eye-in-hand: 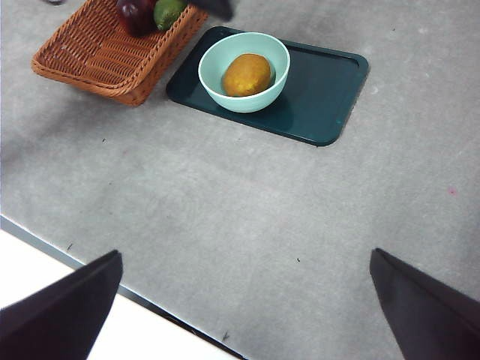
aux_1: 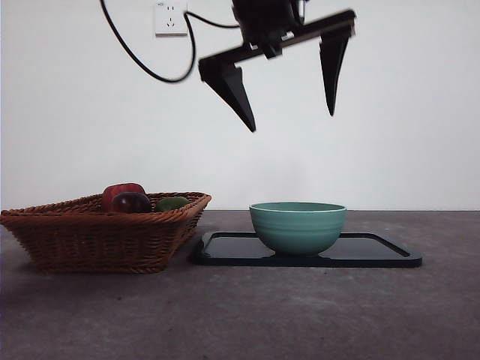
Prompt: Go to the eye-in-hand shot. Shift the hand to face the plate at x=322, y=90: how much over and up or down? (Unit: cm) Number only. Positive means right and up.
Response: (10.7, 1.7)

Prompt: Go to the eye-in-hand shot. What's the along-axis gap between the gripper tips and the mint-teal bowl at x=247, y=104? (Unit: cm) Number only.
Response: 32.4

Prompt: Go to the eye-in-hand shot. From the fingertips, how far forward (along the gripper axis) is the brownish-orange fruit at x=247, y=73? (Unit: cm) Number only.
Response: 35.9

